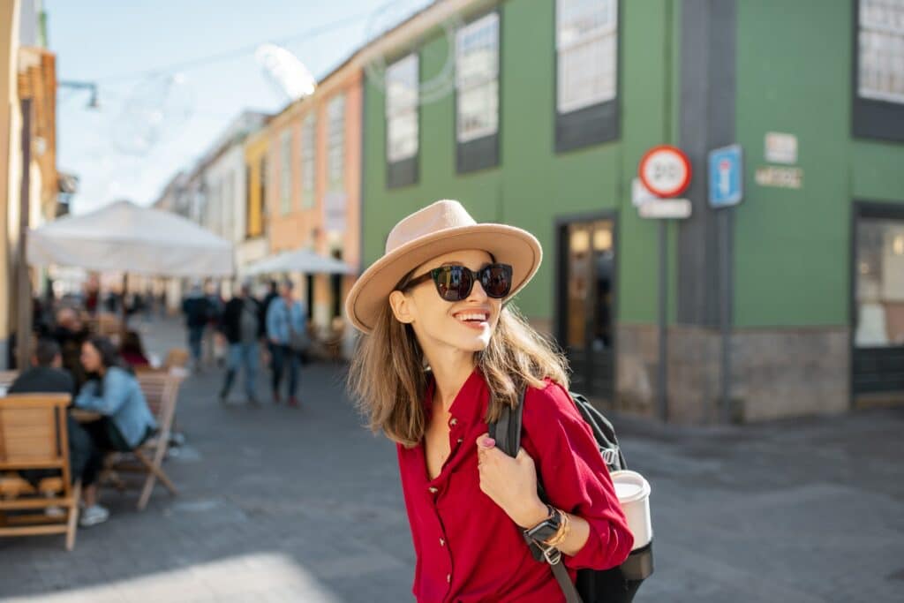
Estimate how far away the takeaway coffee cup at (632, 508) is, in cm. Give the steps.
Opposite edges: (626, 469), (648, 544)
True span: about 17.5 cm
Apparent span = sqrt((648 - 626)^2 + (544 - 469)^2) = 78 px
Focal length: about 810 px
Depth = focal length * true span / apparent span = 810 * 17.5 / 78 = 181.7 cm
